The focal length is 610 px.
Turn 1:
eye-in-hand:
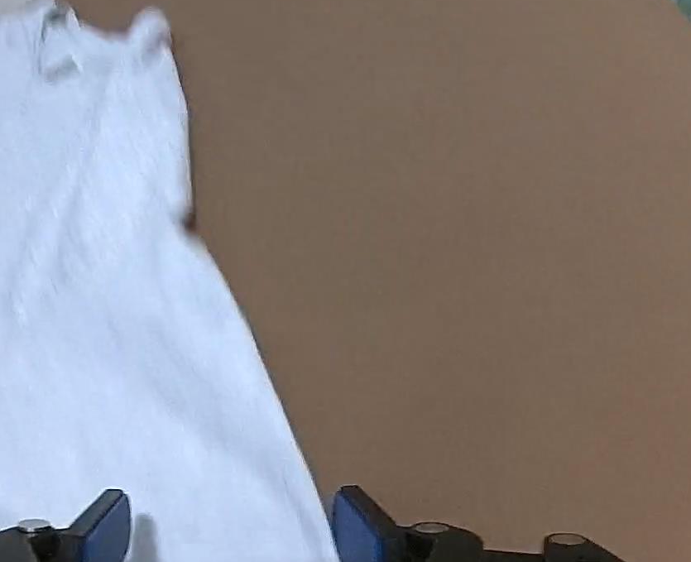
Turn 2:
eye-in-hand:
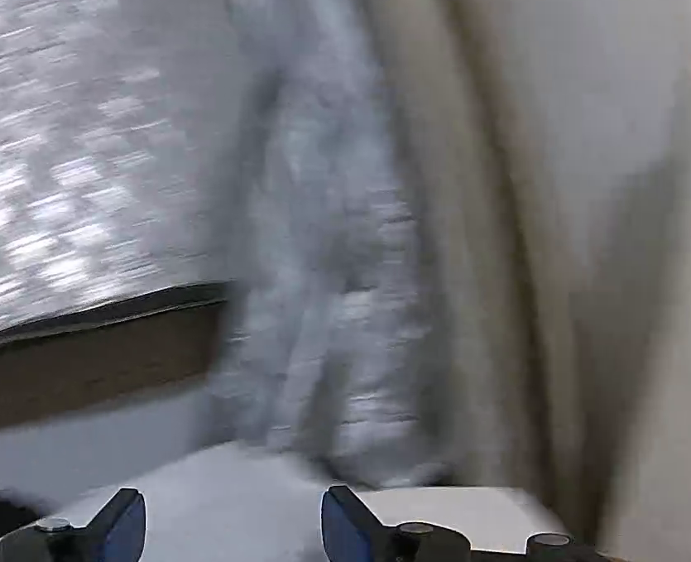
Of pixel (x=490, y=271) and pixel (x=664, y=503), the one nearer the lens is pixel (x=664, y=503).
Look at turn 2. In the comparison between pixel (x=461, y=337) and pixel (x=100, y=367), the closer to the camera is pixel (x=100, y=367).
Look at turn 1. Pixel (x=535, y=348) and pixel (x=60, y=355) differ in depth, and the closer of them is pixel (x=535, y=348).
